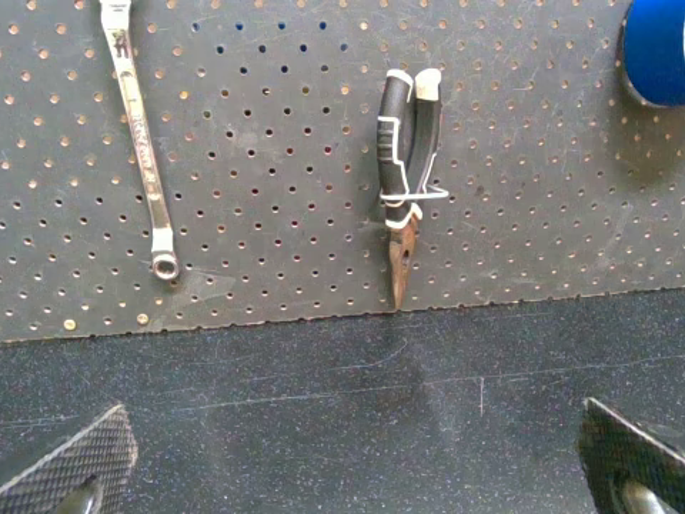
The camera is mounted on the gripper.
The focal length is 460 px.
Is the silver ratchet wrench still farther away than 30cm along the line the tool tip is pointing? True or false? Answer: False
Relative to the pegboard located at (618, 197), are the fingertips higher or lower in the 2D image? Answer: In the 2D image, the fingertips appear lower than the pegboard located at (618, 197).
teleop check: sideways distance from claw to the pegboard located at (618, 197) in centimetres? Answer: The side offset from the fingertips to the pegboard works out to 19.6cm right.
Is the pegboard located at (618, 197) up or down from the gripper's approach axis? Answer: To aim directly at the pegboard located at (618, 197), the end effector must shift, in its own frame, down.
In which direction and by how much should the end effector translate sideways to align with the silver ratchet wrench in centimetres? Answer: The lateral offset of the silver ratchet wrench from the gripper fingertips is 14.0cm left.
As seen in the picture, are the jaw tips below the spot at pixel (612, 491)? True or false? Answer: False.
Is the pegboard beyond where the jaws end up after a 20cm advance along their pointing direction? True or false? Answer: True
